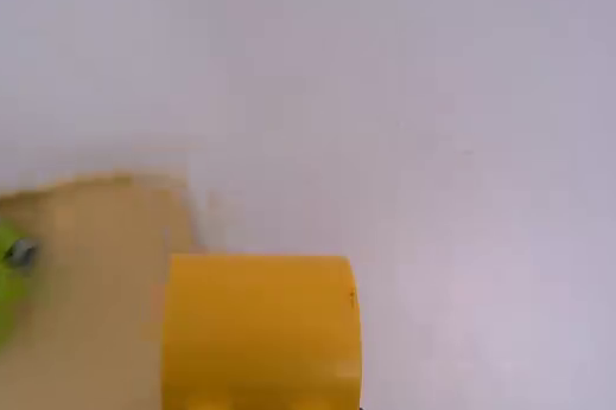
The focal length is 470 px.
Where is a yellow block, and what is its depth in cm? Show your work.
Location: (262, 353)
Edges: (163, 402), (359, 402)
Span in the image = 359 − 163 = 196 px
True span ≈ 3.2 cm
Depth = focal length × true span ÷ span in the image = 470 × 3.2 ÷ 196 = 7.7 cm
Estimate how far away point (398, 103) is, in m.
0.219
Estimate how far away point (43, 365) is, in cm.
24.3
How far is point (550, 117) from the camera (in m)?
0.209
